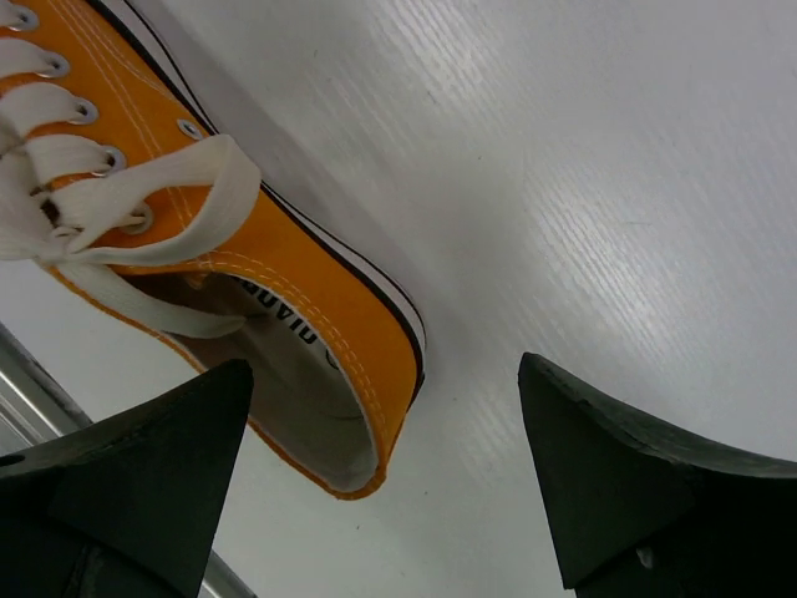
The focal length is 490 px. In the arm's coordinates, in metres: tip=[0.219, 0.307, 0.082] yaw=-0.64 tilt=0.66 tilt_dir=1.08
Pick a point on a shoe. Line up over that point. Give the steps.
Shoe: at (145, 211)
Where the gripper would land: (383, 366)
Offset right in the image ≈ -0.058 m
Offset up in the image ≈ 0.048 m
Image right, in the arm's axes = (cos(yaw), sin(yaw)) = (cos(-0.64), sin(-0.64)) = (0.802, -0.597)
Image up, in the arm's axes = (-sin(yaw), cos(yaw)) = (0.597, 0.802)
Move = offset right · image right + offset up · image up = -0.058 · (0.802, -0.597) + 0.048 · (0.597, 0.802) = (-0.018, 0.073) m
Target = tip + move = (0.219, 0.307) + (-0.018, 0.073) = (0.201, 0.380) m
Distance to move = √((-0.018)² + 0.073²) = 0.075 m
Lined up to begin with (within 0.02 m)? 0.075 ≥ 0.02, so no
